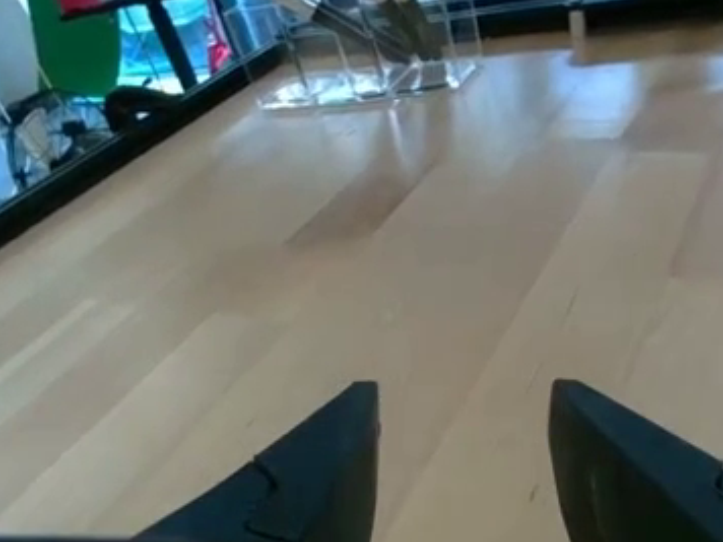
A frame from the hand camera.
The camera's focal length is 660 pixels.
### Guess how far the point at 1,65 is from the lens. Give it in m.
Looks like 3.540 m.

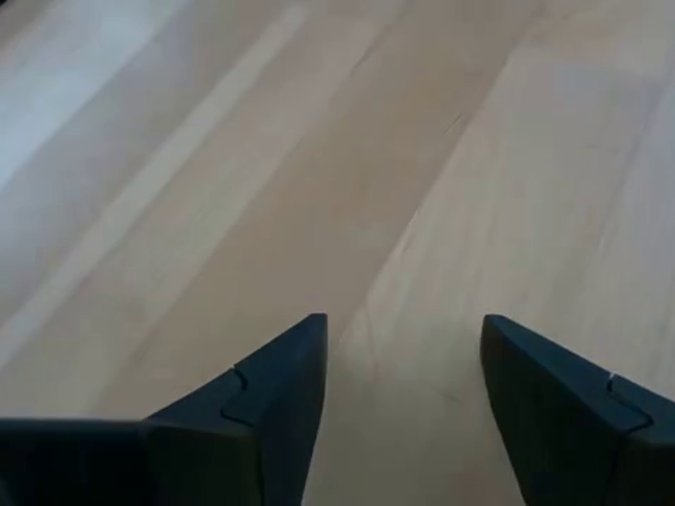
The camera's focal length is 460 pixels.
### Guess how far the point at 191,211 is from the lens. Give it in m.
Looks like 0.147 m.

